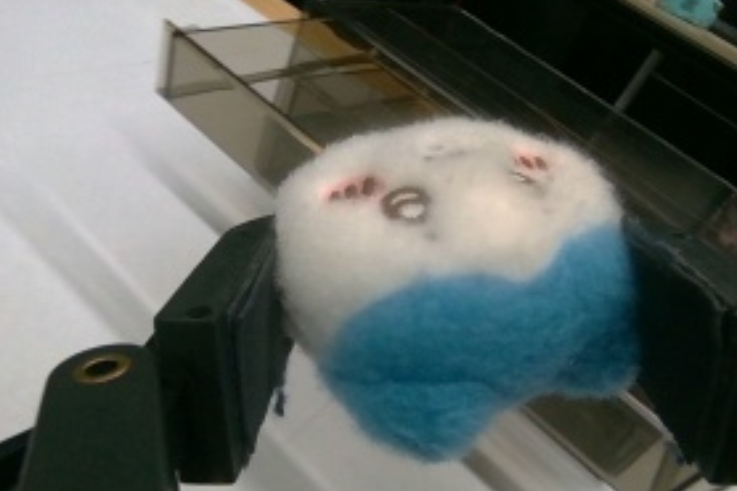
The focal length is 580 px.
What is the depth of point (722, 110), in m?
1.506
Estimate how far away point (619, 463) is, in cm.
15.9
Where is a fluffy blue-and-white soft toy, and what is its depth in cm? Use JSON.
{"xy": [457, 285], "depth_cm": 8.0}
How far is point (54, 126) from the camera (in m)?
0.286
